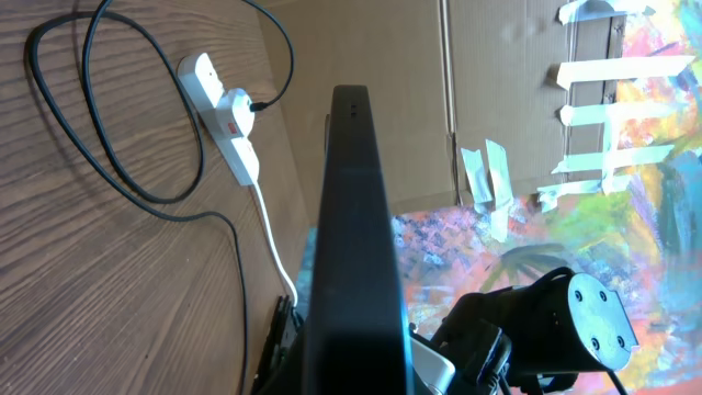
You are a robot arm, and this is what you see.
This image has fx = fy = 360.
Prompt: The surface at x=257, y=340 is how far from the camera, in centimetres? A rough figure will do. Answer in JSON.
Response: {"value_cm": 54}

Prompt: Could you estimate how far the surface at x=295, y=263 is from the camera, in centimetres? A rough figure will do. Answer in JSON.
Response: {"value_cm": 82}

Prompt: How far is the surface at x=394, y=155 from where the picture was taken, in centimetres? A rough figure will do. Answer in JSON.
Response: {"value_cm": 99}

Prompt: Q: distance between the surface at x=151, y=317 and the surface at x=35, y=243, in centimetres? A rough figure will do. Answer in JSON.
Response: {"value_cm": 12}

Prompt: what depth is the surface at x=532, y=281 at
Report lengths in centimetres. A rough figure will do. Answer in JSON.
Response: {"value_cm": 117}

Prompt: Is the surface at x=35, y=243 further away from the camera than the surface at x=661, y=371? Answer in JSON.
Response: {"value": false}

